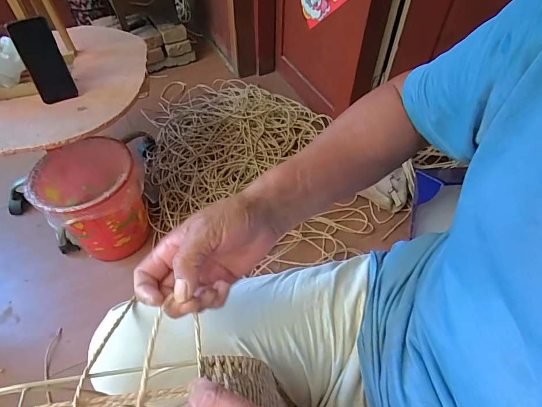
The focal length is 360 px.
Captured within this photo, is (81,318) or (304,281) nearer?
(304,281)

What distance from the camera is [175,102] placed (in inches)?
54.37

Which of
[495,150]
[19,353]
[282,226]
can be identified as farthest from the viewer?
[19,353]

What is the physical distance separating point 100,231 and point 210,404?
0.715 metres

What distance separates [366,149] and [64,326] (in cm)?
83.2

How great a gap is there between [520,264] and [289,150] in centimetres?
95.7

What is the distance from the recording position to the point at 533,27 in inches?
10.79

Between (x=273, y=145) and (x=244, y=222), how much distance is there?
0.906 metres

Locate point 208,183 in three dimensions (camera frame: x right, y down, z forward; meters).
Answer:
(-0.192, -0.062, 1.079)

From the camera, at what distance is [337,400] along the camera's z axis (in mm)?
382

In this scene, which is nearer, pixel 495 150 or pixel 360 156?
pixel 495 150

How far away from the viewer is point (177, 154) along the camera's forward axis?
1136 mm

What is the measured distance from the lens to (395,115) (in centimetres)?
41.4

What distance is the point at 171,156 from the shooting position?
1135 millimetres

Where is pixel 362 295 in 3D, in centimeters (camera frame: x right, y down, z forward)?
(10.5, 10.6, 42.6)

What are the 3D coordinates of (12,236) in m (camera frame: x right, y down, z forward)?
(-0.759, 0.097, 0.993)

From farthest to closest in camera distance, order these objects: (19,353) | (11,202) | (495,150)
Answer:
1. (11,202)
2. (19,353)
3. (495,150)

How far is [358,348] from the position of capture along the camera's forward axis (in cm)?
39.5

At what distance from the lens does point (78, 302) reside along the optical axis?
0.892 m

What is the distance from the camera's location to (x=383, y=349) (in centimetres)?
36.5

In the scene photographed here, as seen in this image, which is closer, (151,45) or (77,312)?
(77,312)

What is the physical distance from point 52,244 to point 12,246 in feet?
0.403

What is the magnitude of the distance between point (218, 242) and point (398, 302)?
0.697 feet
